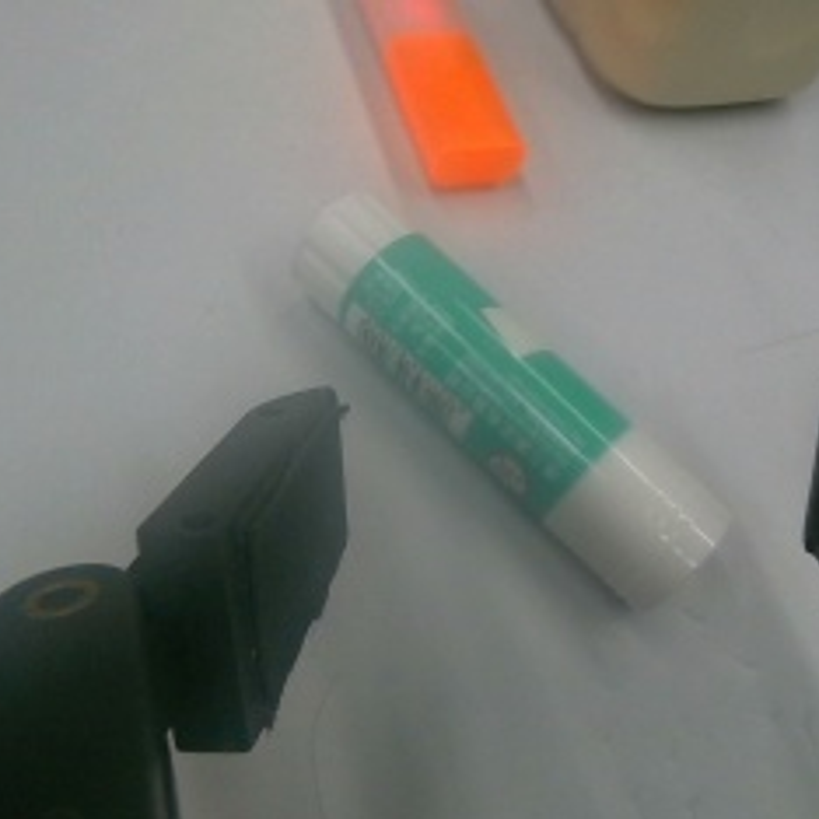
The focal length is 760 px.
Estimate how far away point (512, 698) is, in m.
0.137
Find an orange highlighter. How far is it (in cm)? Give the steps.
Location: (453, 96)
Edges: (396, 108), (489, 69)
Span in pixels = √((489 - 396)² + (108 - 69)²) = 101 px
Physical span ≈ 2.5 cm
Depth = focal length · physical span / span in pixels = 760 · 2.5 / 101 = 18.8 cm
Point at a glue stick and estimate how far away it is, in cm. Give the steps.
Location: (512, 400)
Edges: (319, 217), (694, 575)
Span in pixels = √((694 - 319)² + (575 - 217)²) = 518 px
Physical span ≈ 9.6 cm
Depth = focal length · physical span / span in pixels = 760 · 9.6 / 518 = 14.1 cm
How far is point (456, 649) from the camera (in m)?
0.138
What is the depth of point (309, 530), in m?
0.087
